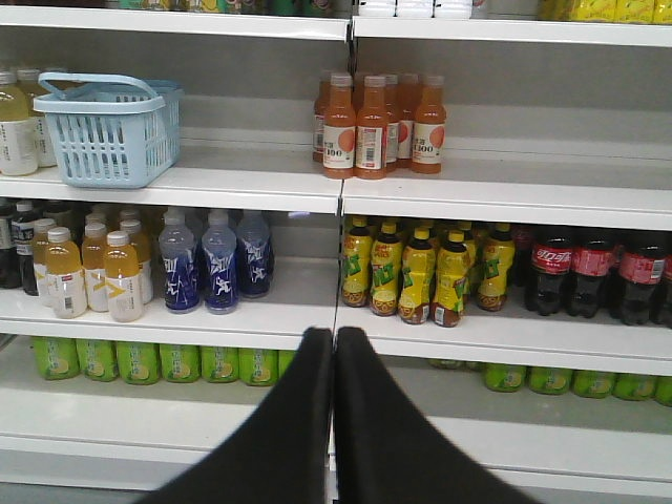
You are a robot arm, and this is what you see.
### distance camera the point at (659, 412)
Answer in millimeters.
about 1191 mm

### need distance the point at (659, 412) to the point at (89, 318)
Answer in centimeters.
about 126.6 cm

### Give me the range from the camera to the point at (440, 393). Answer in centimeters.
about 122.1 cm

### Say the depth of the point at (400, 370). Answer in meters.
about 1.290 m

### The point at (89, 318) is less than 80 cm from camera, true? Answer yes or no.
no

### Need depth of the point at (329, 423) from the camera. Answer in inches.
about 3.5 in

